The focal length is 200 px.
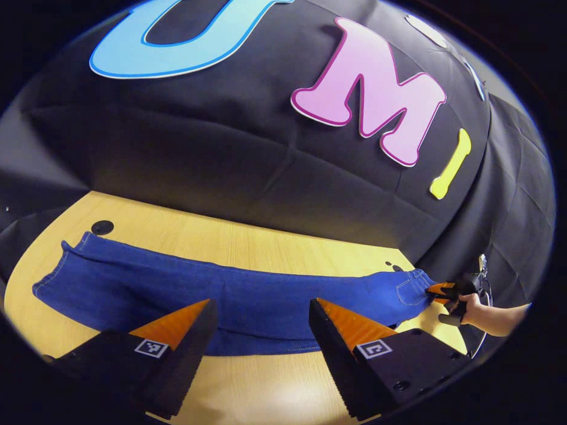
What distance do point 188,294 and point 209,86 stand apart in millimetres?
367

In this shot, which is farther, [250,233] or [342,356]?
[250,233]

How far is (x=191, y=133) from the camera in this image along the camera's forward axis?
0.275m

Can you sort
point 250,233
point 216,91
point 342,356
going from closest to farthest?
point 342,356
point 216,91
point 250,233

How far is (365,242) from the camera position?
1.998 ft

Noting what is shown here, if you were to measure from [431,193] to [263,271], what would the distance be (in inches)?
22.03

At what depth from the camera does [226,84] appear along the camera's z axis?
0.221 metres

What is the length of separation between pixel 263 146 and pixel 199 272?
0.274 metres

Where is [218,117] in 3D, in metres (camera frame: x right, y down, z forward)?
(-0.098, -0.172, 0.262)

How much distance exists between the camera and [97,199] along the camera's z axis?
1.114 feet

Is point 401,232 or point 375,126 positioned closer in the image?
point 375,126

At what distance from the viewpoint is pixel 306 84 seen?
0.241m

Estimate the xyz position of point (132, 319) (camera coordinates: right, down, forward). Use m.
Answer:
(-0.204, 0.170, 0.169)

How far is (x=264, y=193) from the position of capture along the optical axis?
1.328 feet

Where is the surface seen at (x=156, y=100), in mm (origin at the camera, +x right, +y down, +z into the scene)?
(-194, -205, 210)

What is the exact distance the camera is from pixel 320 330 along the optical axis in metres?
0.106

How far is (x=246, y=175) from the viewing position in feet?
1.190

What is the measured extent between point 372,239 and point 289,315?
43.5cm

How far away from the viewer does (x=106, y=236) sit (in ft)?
0.897

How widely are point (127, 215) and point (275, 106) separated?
418mm

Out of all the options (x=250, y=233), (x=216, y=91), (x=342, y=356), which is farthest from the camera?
(x=250, y=233)

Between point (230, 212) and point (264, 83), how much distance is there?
0.323 m

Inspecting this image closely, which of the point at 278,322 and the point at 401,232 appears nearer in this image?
the point at 278,322
